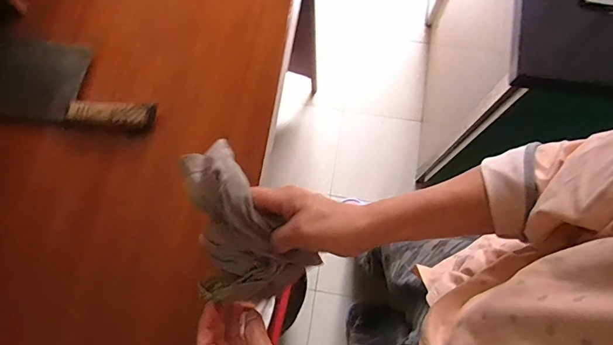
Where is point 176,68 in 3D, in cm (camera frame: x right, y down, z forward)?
(-19.0, -15.2, 59.8)

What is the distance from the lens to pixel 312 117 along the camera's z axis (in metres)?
1.365

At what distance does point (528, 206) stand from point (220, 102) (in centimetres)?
41.1

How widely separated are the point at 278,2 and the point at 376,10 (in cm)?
125.2

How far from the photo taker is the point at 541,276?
260mm

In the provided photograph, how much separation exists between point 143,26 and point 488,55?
1141 mm

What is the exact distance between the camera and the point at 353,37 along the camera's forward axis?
174.7cm

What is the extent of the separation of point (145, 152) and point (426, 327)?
0.419 metres

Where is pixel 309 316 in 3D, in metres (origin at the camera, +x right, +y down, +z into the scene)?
(0.008, 0.429, 1.221)

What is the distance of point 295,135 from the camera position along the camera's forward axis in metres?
1.362

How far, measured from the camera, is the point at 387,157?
4.575 ft

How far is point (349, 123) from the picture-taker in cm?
138.9

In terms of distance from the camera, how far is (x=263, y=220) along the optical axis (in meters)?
0.354

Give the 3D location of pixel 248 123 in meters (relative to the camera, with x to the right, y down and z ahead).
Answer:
(-0.082, -0.069, 0.575)

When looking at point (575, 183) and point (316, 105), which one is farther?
point (316, 105)

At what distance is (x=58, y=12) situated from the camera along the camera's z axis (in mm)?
607

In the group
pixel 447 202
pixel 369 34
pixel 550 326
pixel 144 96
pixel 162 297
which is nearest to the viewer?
pixel 550 326

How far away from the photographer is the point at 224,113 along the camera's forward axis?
57.9 cm

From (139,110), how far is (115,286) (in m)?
0.227

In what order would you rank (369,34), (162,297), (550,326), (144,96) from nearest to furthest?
(550,326)
(162,297)
(144,96)
(369,34)

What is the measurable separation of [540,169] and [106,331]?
1.653 feet

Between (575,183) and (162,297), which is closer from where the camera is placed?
(575,183)

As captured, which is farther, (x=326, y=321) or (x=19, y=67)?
(x=326, y=321)
